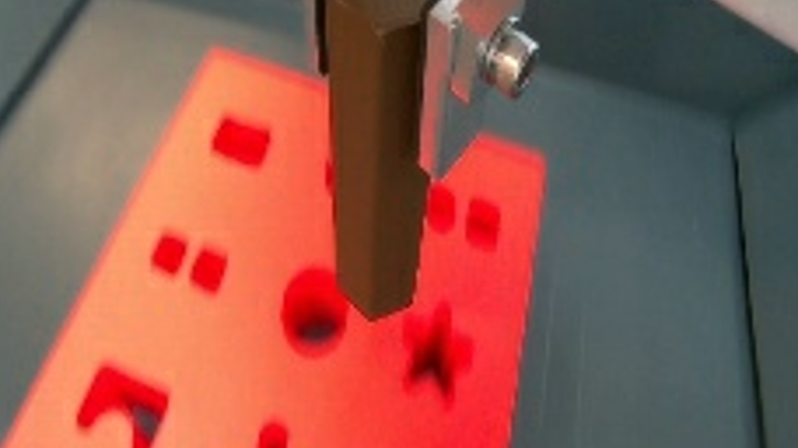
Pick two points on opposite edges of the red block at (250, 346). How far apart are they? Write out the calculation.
Actual span ≈ 23.0 cm
Edges: (84, 292), (509, 432)
Span in pixels = √((509 - 84)² + (432 - 292)²) = 447 px
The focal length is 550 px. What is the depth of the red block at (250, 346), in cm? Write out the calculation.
Distance from the camera = focal length · actual span / span in pixels = 550 · 23.0 / 447 = 28.3 cm
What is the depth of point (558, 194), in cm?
39.0
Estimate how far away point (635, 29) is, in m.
0.403
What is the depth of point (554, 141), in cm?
41.1
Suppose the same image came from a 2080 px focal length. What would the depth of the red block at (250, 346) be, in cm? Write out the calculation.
Distance from the camera = focal length · actual span / span in pixels = 2080 · 23.0 / 447 = 107.0 cm
